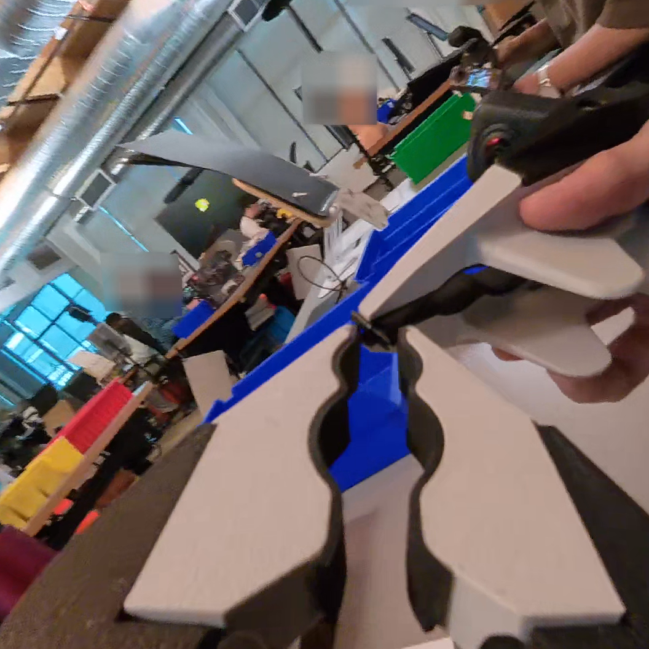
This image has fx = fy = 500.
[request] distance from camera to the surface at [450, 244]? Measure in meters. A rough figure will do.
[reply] 0.15m
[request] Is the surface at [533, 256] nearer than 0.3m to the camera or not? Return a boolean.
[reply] True
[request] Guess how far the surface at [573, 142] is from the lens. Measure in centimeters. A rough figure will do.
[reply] 16cm
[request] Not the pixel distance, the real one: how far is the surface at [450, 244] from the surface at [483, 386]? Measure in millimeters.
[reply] 57mm
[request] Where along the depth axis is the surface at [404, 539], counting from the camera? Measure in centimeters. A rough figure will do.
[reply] 36cm
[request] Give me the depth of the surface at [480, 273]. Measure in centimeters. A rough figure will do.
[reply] 18cm
